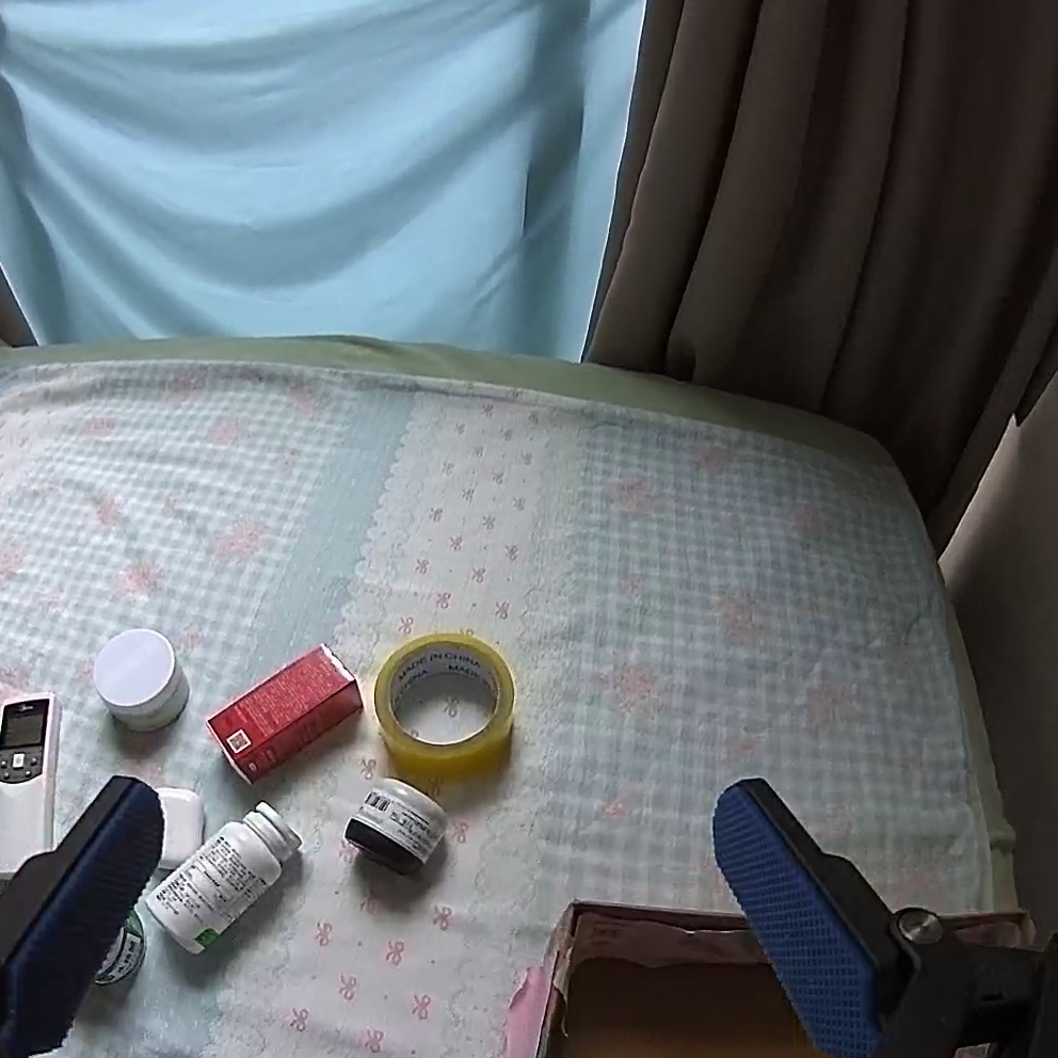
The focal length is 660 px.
<question>In the camera view, does sliding the white remote away from the yellow tape roll mean moving it left or right?</question>
<answer>left</answer>
<question>If the camera image is displayed rotated a half-turn, which side, right or left, would the white remote be on relative to the yellow tape roll?</question>
<answer>right</answer>
